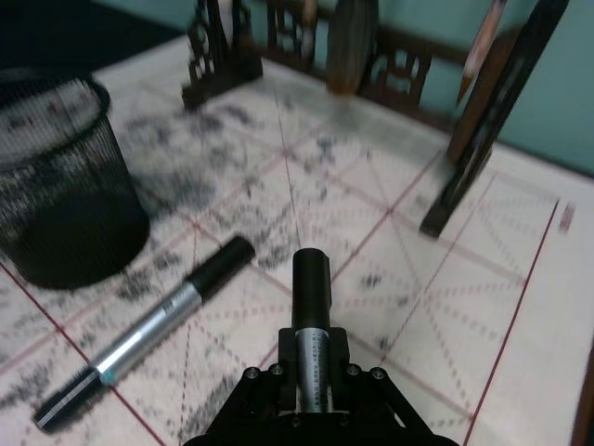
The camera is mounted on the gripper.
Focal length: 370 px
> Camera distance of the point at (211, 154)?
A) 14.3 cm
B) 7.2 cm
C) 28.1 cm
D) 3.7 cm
C)
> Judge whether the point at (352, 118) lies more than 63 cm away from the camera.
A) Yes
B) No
B)
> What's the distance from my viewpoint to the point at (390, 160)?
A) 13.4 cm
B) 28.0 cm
B)
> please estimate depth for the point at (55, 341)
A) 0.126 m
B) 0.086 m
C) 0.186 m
C)
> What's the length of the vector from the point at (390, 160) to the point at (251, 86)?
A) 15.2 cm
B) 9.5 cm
A)
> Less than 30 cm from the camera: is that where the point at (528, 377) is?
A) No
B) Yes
B)
